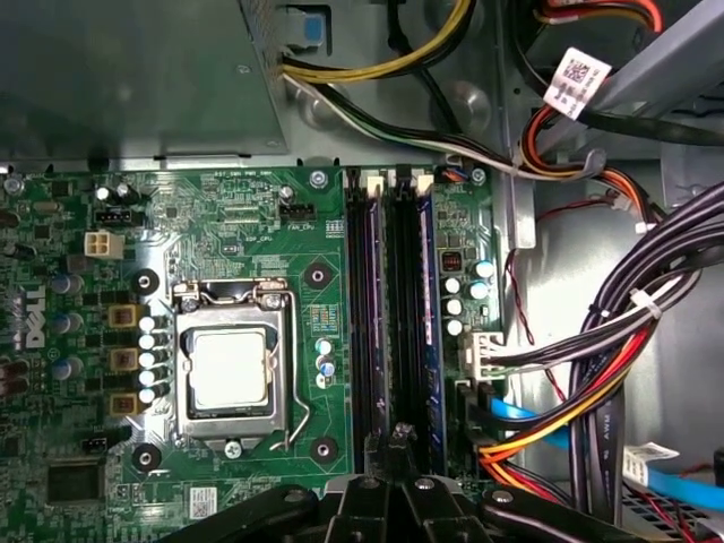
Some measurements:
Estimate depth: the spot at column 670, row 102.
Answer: Close to 13.9 cm.
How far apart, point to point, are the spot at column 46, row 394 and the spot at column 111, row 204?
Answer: Around 8.6 cm, point to point.
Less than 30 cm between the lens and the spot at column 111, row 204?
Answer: yes
